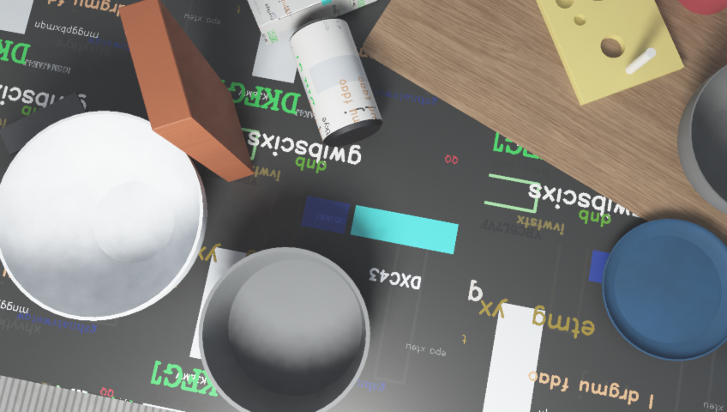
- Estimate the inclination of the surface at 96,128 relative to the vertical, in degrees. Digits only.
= 18
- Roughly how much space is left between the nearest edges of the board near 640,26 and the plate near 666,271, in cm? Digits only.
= 14.3
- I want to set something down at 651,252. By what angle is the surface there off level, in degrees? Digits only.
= 0
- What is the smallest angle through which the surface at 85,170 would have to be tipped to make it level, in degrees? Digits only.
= 43
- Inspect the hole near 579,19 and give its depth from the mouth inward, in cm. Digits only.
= 0.7
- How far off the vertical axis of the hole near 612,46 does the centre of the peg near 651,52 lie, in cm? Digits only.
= 3.2
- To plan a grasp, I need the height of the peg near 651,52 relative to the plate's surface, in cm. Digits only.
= 4.9
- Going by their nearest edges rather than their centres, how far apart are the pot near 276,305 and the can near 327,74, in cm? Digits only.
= 11.4
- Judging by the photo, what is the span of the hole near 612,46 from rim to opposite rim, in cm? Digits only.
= 2.7
